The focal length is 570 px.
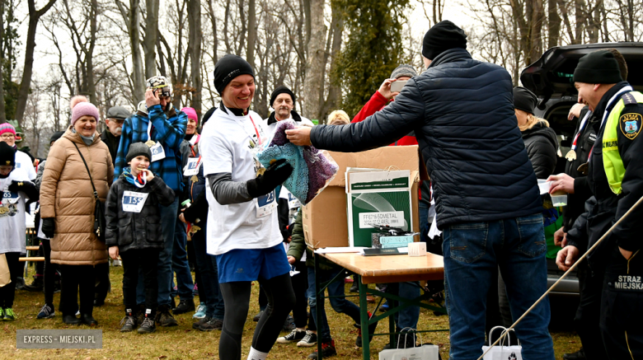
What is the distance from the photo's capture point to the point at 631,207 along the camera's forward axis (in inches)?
105

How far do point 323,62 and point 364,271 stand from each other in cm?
1279

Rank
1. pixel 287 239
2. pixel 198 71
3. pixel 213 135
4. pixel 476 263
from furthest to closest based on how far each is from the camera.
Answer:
1. pixel 198 71
2. pixel 287 239
3. pixel 213 135
4. pixel 476 263

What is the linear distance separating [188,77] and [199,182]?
2777 cm

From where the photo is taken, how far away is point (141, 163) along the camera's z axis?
5.56 m

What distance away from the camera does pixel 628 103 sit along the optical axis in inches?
112

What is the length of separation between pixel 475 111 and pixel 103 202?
4.36m

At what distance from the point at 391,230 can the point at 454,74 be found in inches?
59.9

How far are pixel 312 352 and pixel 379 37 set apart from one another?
1026 cm

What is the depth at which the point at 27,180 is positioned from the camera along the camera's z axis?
6.44m

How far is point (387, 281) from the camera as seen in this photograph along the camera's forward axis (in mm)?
3133

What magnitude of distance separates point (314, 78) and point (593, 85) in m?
12.4

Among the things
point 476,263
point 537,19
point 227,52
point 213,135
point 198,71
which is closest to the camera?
point 476,263

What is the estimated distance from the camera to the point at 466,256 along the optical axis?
256 cm

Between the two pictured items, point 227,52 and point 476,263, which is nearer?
point 476,263

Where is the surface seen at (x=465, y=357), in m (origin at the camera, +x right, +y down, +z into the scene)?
(0.65, 0.80, 2.58)

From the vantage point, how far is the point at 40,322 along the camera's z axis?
5.95 m

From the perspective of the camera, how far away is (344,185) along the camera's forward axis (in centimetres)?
403

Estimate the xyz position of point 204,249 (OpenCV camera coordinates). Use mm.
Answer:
(-1208, 712, 5879)

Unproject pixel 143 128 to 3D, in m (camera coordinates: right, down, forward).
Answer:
(-1.82, -0.52, 5.86)

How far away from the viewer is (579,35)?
17844 millimetres

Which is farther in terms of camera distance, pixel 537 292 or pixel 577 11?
pixel 577 11

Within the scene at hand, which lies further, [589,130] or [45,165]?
[45,165]
